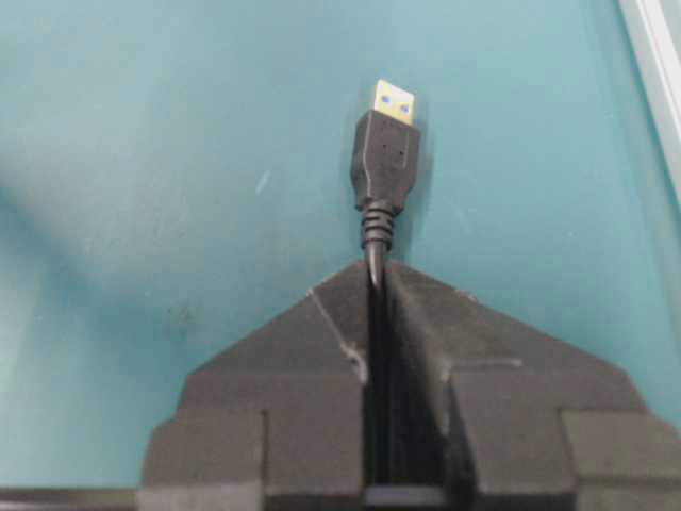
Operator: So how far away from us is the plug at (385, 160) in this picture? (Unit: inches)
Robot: 6.3
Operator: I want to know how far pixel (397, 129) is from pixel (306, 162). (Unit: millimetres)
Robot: 26
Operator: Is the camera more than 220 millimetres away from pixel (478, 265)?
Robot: No.
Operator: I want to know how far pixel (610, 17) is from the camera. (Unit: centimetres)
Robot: 17.3
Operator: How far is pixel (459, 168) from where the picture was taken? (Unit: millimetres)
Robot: 153
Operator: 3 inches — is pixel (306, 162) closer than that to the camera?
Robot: No.
